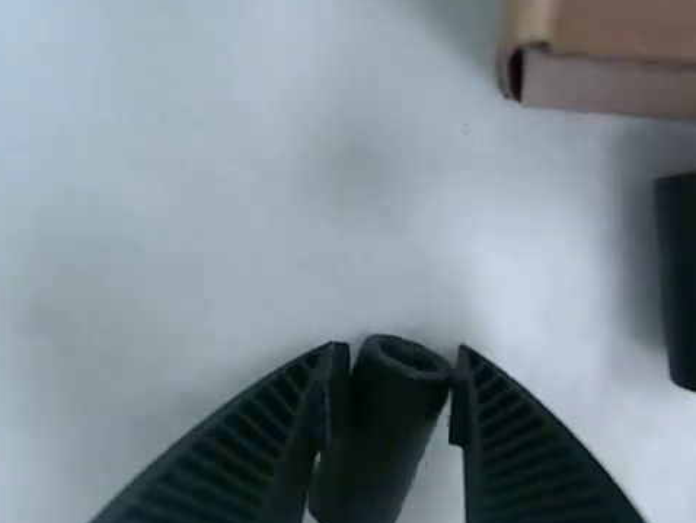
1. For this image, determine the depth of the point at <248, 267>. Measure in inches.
Approx. 5.4in.
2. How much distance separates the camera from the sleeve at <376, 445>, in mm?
Approx. 127mm.
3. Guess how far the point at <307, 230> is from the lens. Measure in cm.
Approx. 13.2cm.
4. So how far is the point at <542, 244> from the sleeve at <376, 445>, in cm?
Approx. 5.0cm.
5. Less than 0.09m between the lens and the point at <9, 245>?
No.
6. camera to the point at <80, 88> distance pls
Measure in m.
Approx. 0.139m.
